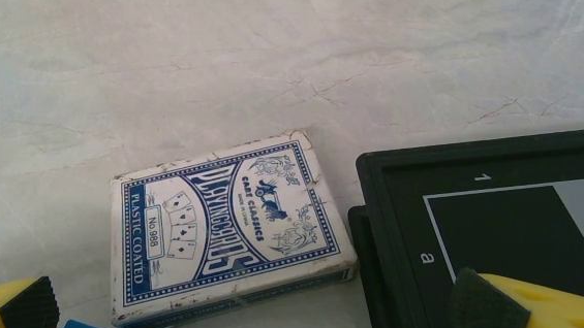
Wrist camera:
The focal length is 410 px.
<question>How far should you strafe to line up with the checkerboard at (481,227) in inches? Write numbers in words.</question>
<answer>Right by three inches</answer>
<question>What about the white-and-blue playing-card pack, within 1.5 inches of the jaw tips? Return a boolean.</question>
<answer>False</answer>
